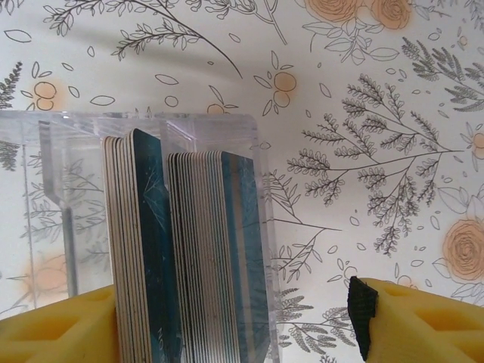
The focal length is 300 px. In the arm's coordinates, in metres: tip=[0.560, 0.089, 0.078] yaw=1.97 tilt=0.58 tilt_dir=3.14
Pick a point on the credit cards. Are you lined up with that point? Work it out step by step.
Credit cards: pixel (205, 258)
Going straight down, the gripper lands at: (218, 262)
Error right in the picture ≈ -0.015 m
Error up in the picture ≈ 0.014 m
Picture right, in the arm's axes = (cos(yaw), sin(yaw)) = (cos(1.97), sin(1.97)) = (-0.389, 0.921)
Picture up, in the arm's axes = (-sin(yaw), cos(yaw)) = (-0.921, -0.389)
Move = error right × picture right + error up × picture up = -0.015 × (-0.389, 0.921) + 0.014 × (-0.921, -0.389) = (-0.007, -0.019) m
Goal = tip + move = (0.560, 0.089) + (-0.007, -0.019) = (0.553, 0.070) m
Distance to move = √((-0.007)² + (-0.019)²) = 0.02025 m
Lined up (within 0.02 m)? 0.02025 ≥ 0.02, so no
